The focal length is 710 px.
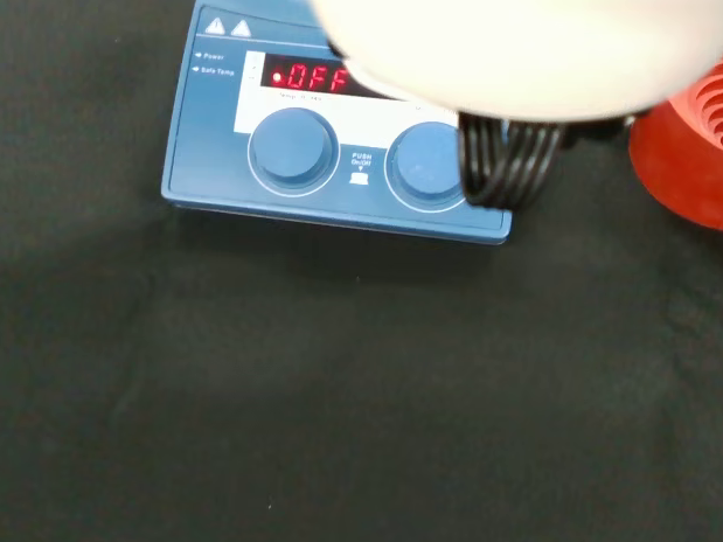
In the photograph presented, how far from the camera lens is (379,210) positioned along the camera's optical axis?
12.37 inches

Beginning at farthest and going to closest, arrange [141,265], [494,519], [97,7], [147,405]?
1. [97,7]
2. [141,265]
3. [147,405]
4. [494,519]

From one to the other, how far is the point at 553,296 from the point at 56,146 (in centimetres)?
25.7

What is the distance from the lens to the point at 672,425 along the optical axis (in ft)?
0.950

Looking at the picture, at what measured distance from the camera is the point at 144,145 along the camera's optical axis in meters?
0.367

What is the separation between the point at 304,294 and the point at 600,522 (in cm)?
15.3

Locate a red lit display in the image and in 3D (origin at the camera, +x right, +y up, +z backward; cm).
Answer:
(313,78), at (-2.2, 8.8, -32.6)

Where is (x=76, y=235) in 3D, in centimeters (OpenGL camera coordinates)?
(-13.5, 1.7, -34.1)

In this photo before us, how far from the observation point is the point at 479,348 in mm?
308

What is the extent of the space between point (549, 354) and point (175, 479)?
0.162 meters

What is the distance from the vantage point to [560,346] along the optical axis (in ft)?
1.010

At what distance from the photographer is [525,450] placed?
0.938 ft

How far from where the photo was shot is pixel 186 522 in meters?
0.276

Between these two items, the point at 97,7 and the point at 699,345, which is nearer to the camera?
the point at 699,345

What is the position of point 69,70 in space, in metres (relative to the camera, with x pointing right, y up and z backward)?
(-0.160, 0.110, -0.395)

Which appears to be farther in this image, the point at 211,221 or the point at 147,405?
the point at 211,221

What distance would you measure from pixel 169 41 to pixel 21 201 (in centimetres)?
12.4

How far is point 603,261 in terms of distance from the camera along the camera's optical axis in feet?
1.077
